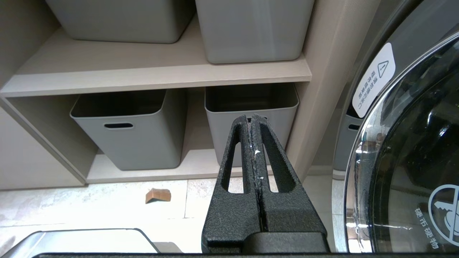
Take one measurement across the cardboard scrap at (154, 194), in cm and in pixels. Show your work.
Actual size ≈ 8.8 cm
Opposite edges: (145, 196), (170, 193)
Size in pixels = √((170 − 145)² + (196 − 193)²) = 25 px
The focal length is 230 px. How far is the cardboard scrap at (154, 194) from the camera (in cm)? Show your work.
Distance = focal length × actual size / size in pixels = 230 × 8.8 / 25 = 81.0 cm
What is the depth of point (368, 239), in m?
0.346
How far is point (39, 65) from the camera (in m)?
0.587
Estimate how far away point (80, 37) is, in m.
0.650
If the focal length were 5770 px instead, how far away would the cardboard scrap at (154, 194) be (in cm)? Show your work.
Distance = focal length × actual size / size in pixels = 5770 × 8.8 / 25 = 2031.0 cm
